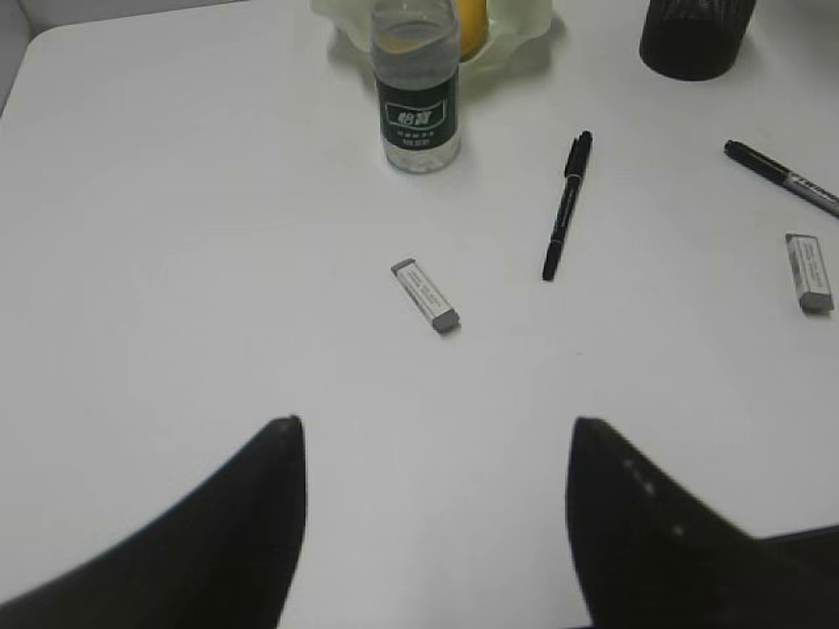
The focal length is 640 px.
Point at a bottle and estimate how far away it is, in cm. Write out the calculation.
Position in the image: (414, 32)
Edges: (378, 86), (458, 86)
Size in the image = 458 − 378 = 80 px
Real size ≈ 5.4 cm
Distance = focal length × real size ÷ size in the image = 640 × 5.4 ÷ 80 = 43.2 cm
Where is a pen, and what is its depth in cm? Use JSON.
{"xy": [578, 157], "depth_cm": 47.3}
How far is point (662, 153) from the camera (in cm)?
48.3
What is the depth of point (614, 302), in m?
0.407
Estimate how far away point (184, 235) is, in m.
0.463
